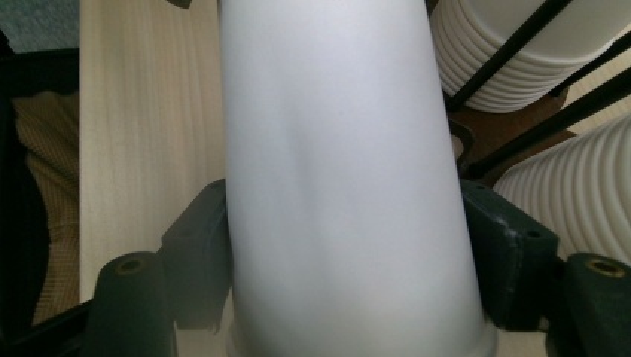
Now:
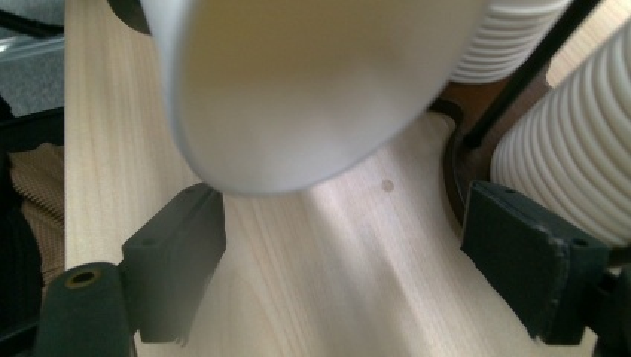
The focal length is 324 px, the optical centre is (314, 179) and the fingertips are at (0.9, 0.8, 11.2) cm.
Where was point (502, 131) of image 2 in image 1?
[507, 167]
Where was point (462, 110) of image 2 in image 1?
[472, 137]
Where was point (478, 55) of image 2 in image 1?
[499, 89]
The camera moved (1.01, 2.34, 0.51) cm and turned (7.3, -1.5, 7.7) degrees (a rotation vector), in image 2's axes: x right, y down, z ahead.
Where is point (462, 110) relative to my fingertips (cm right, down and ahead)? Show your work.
Same point in image 1: (472, 137)
Lens distortion: small
Corrected for the turn = (472, 137) rotated by (-7.3, 1.5, -7.7) degrees = (476, 157)
Parallax in y = 157 - 110 = 47 px
Pixels from centre = 157 - 179 = -22 px
Depth = (focal length · move down - pixels from centre · move ahead) / parallax = (324 · 2.34 - (-22) · 0.51) / 47 = (758.16 - (-11.22)) / 47 = 769.38 / 47 = 16.4 cm
Right of the camera = (x - centre x) · depth / focal length = (462 - 314) · 16.4 / 324 = 7.5 cm
Down from the camera = (y - centre y) · depth / focal length = (110 - 179) · 16.4 / 324 = -3.5 cm
Offset = (right, down, depth) - fingertips = (7.5, -3.5, 16.4) - (0.9, 0.8, 11.2) = (6.6, -4.3, 5.2) cm
If I closed now, would that point be between the fingertips? no
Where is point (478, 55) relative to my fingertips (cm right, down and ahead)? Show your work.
Same point in image 1: (499, 89)
Lens distortion: small
Corrected for the turn = (499, 89) rotated by (-7.3, 1.5, -7.7) degrees = (493, 107)
Parallax in y = 107 - 55 = 52 px
Pixels from centre = 107 - 179 = -72 px
Depth = (focal length · move down - pixels from centre · move ahead) / parallax = (324 · 2.34 - (-72) · 0.51) / 52 = (758.16 - (-36.72)) / 52 = 794.88 / 52 = 15.3 cm
Right of the camera = (x - centre x) · depth / focal length = (478 - 314) · 15.3 / 324 = 7.7 cm
Down from the camera = (y - centre y) · depth / focal length = (55 - 179) · 15.3 / 324 = -5.9 cm
Offset = (right, down, depth) - fingertips = (7.7, -5.9, 15.3) - (0.9, 0.8, 11.2) = (6.8, -6.7, 4.1) cm
If I closed now, would that point be between the fingertips? no
